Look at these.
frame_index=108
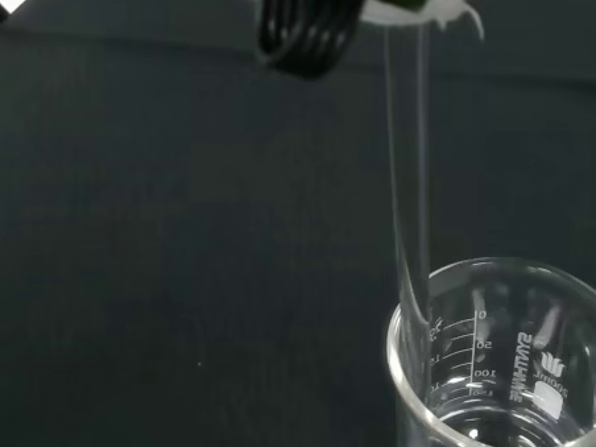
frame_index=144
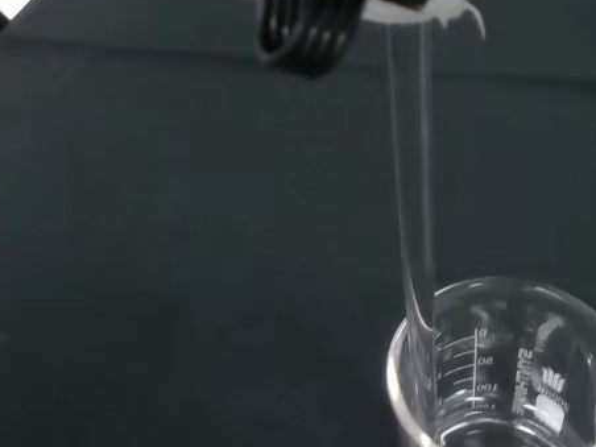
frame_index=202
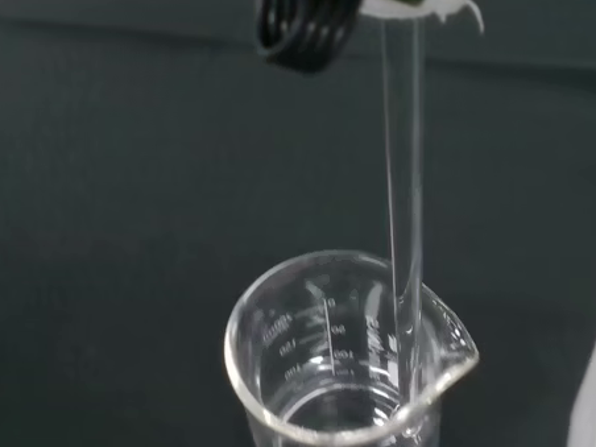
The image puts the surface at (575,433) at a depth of 295 millimetres.
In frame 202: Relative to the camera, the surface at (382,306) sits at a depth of 272 millimetres.
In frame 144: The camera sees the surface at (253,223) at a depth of 413 millimetres.
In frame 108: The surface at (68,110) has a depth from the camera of 492 millimetres.
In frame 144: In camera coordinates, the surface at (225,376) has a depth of 354 millimetres.
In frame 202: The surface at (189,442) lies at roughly 329 millimetres from the camera.
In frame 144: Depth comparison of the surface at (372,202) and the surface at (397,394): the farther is the surface at (372,202).
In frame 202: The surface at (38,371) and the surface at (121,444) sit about 56 millimetres from each other.
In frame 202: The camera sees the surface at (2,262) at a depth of 403 millimetres.
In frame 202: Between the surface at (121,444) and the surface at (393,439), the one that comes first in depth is the surface at (393,439).
